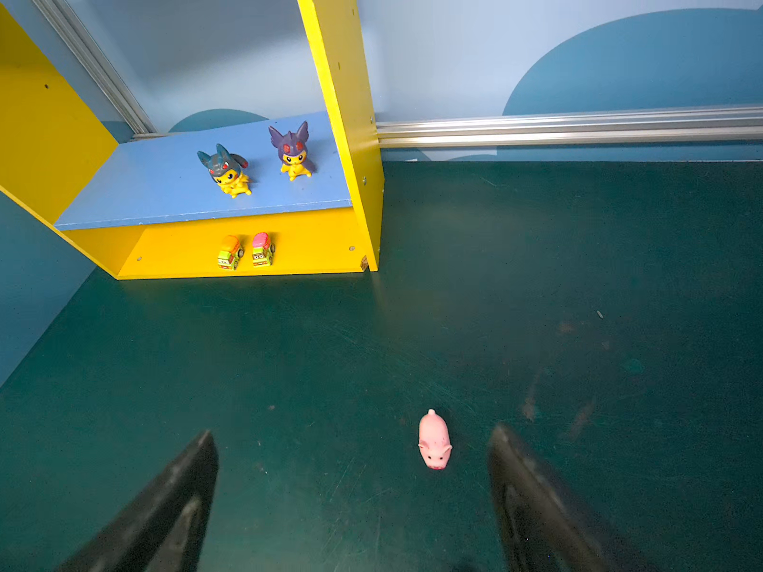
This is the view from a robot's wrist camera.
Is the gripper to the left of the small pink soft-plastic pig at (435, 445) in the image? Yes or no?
Yes.
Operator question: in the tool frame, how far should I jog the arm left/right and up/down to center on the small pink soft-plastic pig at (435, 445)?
Right 95 mm and down 214 mm.
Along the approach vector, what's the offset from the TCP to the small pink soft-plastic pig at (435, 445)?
Roughly 159 mm.
